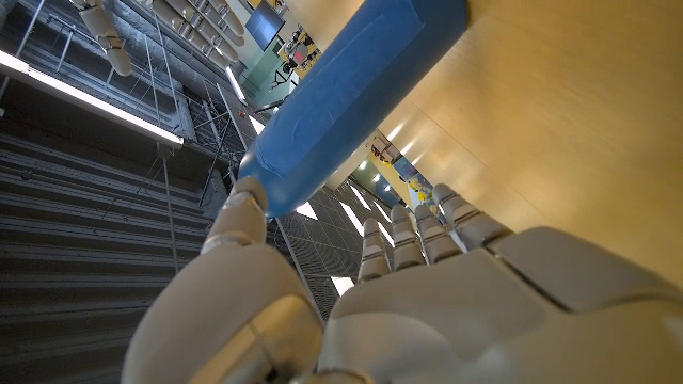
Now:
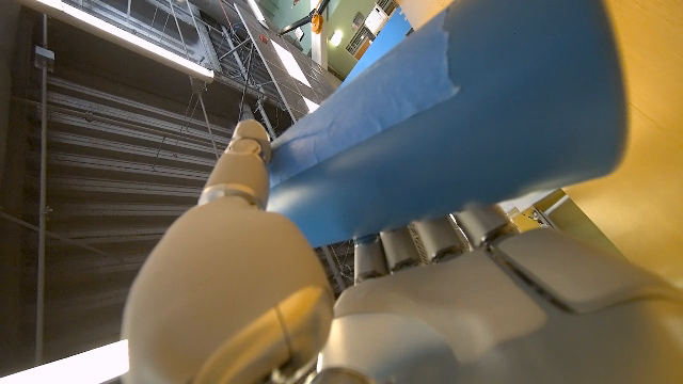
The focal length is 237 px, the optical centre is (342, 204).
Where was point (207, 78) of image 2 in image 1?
[175, 144]
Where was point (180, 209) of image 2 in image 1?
[117, 280]
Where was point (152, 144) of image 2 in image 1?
[99, 205]
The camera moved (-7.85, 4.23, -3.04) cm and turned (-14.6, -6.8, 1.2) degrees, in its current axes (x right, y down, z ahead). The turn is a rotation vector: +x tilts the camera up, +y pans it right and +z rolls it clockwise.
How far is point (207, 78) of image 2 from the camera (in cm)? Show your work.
Match in image 1: (175, 144)
Lens distortion: small, but non-square pixels can throw off triangulation
Depth by eye ≈ 290.3 cm
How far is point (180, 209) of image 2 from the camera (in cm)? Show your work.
Match in image 1: (117, 280)
Lens distortion: small
Without the rotation = (117, 280) rotated by (14.6, 6.8, -1.2) degrees = (174, 217)
Parallax in y = 217 - 209 = 8 px, too small to triangulate
Depth by eye ≈ 321.4 cm
